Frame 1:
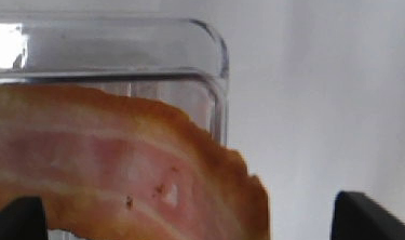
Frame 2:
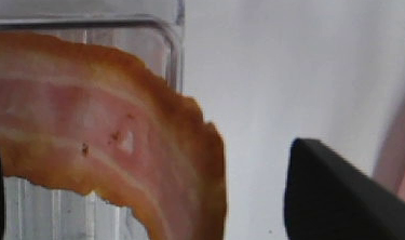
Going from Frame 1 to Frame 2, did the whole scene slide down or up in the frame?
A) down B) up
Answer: B) up
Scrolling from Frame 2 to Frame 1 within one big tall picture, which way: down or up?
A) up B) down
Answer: A) up
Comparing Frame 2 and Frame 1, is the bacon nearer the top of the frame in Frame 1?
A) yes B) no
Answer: B) no
